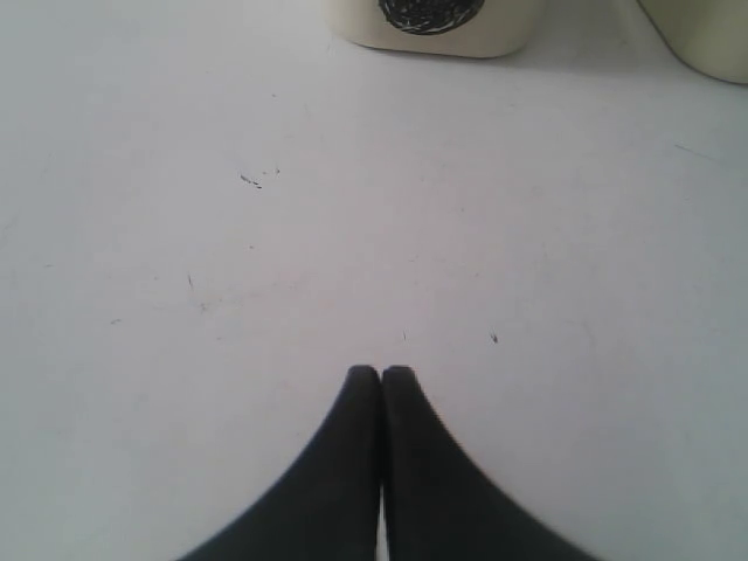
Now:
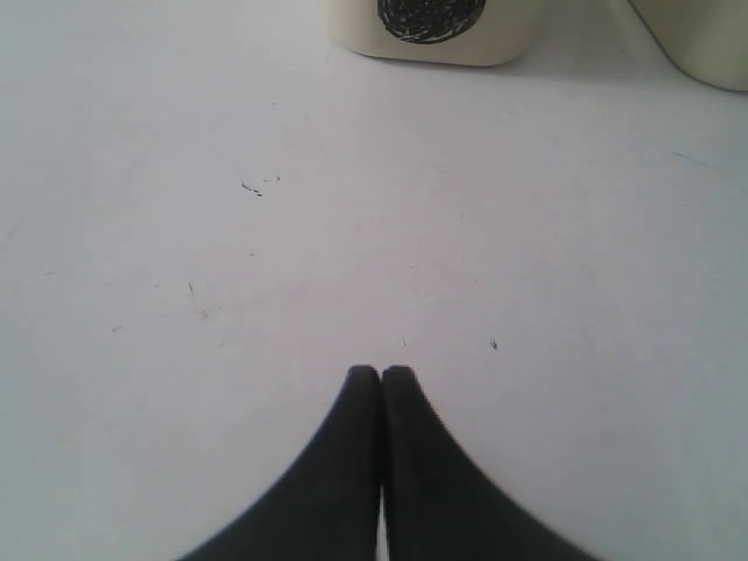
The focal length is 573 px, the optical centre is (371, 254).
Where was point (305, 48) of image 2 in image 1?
[305, 39]
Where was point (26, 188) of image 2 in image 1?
[23, 180]
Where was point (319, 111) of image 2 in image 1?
[319, 103]
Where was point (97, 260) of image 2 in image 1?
[95, 252]
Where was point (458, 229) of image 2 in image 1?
[458, 223]
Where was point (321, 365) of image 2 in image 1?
[321, 359]
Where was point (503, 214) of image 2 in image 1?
[503, 208]
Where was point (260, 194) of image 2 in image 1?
[259, 186]
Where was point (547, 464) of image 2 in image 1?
[546, 459]
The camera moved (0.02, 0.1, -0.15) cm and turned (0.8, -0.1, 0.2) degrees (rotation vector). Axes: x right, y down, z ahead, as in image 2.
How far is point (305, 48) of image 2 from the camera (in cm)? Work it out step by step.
In image 1: (305, 39)
Lens distortion: small
Corrected for the turn = (305, 39) rotated by (-0.8, 0.1, -0.2) degrees = (306, 48)
Parallax in x = 306 - 305 = 1 px, too small to triangulate
Estimated depth: about 41.2 cm
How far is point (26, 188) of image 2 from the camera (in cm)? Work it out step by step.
In image 1: (23, 180)
Lens distortion: small
Corrected for the turn = (23, 180) rotated by (-0.8, 0.1, -0.2) degrees = (25, 189)
Parallax in x = 25 - 26 = -1 px, too small to triangulate
Estimated depth: about 29.1 cm
